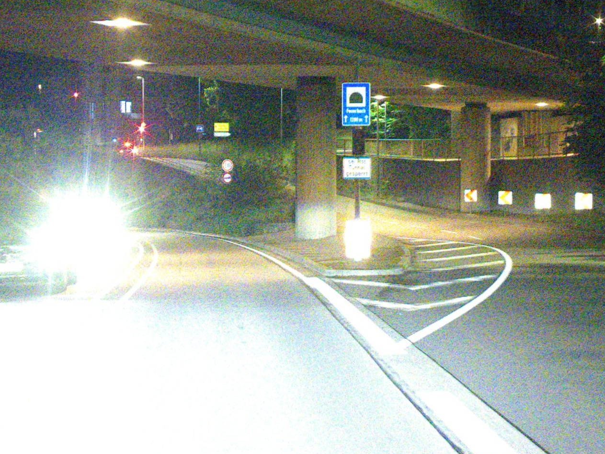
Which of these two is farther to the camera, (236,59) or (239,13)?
(236,59)

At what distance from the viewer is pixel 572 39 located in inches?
2370

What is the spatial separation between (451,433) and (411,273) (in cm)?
2024

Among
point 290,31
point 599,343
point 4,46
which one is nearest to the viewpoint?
point 599,343

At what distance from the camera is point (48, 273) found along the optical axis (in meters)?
28.6

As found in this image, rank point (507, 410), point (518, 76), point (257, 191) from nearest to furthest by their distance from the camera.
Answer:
1. point (507, 410)
2. point (518, 76)
3. point (257, 191)

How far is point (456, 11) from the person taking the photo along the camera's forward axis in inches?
1788

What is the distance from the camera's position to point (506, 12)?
51.5 metres

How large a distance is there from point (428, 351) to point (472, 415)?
14.7ft

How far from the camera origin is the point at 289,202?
70295 millimetres

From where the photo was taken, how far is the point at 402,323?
18947mm

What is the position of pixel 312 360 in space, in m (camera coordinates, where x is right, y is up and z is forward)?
(0.09, -1.23, 15.23)

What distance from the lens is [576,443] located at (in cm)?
1015

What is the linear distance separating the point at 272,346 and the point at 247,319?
3578 mm

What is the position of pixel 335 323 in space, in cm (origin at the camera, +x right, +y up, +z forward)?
(39, -112, 1921)

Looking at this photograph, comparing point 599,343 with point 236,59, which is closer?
point 599,343

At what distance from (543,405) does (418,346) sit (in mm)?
4450

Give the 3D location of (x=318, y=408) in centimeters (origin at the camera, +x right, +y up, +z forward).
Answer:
(11, -130, 1182)

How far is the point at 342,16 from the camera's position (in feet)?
137

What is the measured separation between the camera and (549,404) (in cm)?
1196

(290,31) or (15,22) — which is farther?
(290,31)

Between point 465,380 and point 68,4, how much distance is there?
19.4 metres

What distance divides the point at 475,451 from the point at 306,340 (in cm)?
748
